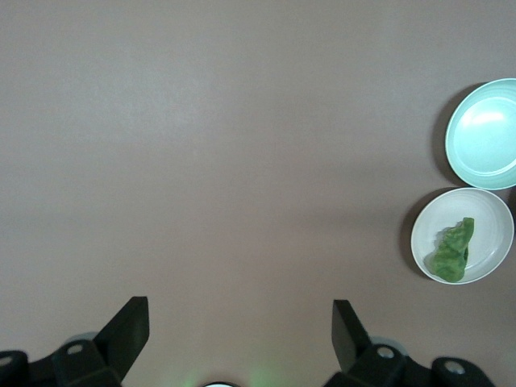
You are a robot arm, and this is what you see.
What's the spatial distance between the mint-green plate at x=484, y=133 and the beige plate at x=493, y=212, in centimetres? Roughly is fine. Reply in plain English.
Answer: Measured point to point, the mint-green plate at x=484, y=133 and the beige plate at x=493, y=212 are 15 centimetres apart.
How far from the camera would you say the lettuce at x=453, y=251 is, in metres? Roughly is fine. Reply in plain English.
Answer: Relative to the camera, the lettuce at x=453, y=251 sits at a depth of 0.60 metres.
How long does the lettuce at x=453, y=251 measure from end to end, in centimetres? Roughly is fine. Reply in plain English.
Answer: Based on the photo, the length of the lettuce at x=453, y=251 is estimated at 11 centimetres.
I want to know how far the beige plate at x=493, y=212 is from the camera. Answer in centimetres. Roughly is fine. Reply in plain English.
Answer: The estimated depth of the beige plate at x=493, y=212 from the camera is 60 centimetres.
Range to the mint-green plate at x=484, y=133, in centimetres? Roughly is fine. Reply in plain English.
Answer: From the lens, the mint-green plate at x=484, y=133 is about 58 centimetres away.
